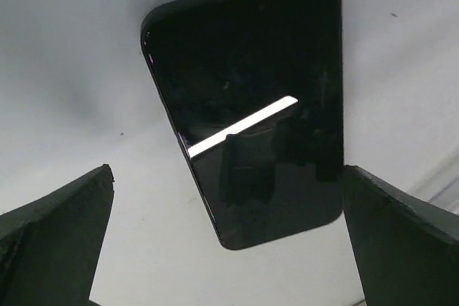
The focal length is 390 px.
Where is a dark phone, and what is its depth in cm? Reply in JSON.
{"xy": [240, 52], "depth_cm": 14.4}
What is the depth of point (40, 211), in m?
0.100
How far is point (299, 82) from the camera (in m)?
0.159
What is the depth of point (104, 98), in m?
0.153
